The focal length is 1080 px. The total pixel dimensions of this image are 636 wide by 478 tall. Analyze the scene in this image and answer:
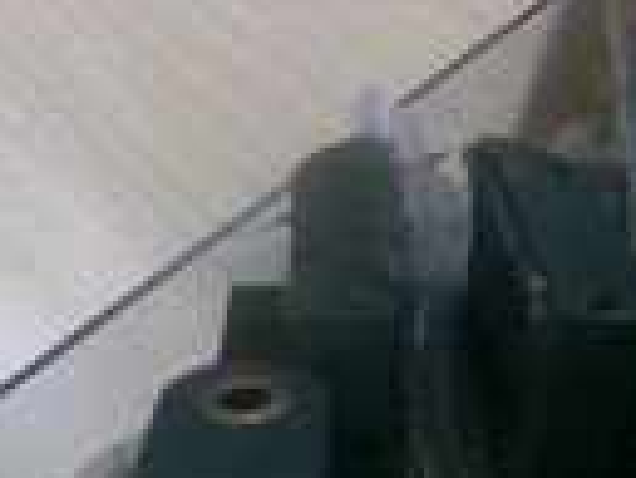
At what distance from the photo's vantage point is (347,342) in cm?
7.9

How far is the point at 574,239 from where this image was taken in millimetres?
86

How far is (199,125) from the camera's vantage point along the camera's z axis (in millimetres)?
263

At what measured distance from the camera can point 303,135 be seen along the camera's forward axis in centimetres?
26.6

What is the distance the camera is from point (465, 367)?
0.093m

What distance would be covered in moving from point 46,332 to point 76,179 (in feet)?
0.139

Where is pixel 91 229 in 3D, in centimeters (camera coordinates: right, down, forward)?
(-5.0, -0.3, 23.8)

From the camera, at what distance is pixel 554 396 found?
0.251 feet

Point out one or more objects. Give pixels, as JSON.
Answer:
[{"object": "crinkled clear packet", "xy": [387, 115]}]

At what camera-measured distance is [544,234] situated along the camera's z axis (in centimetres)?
8.7

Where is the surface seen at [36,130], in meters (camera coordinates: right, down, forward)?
(-0.067, -0.026, 0.254)

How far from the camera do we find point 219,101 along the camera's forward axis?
27.0 centimetres
